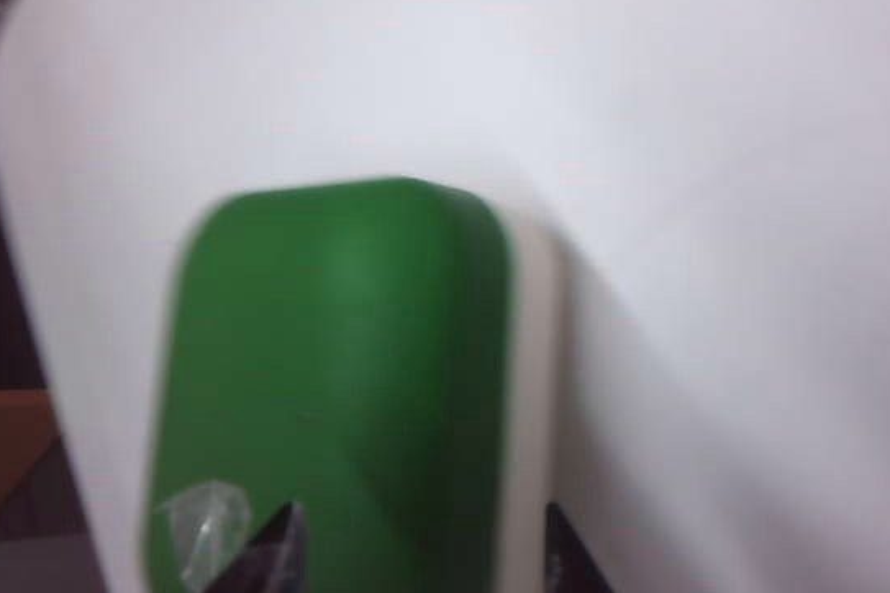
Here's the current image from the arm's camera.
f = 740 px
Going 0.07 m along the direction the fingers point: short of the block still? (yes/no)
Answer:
No
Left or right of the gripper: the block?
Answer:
left
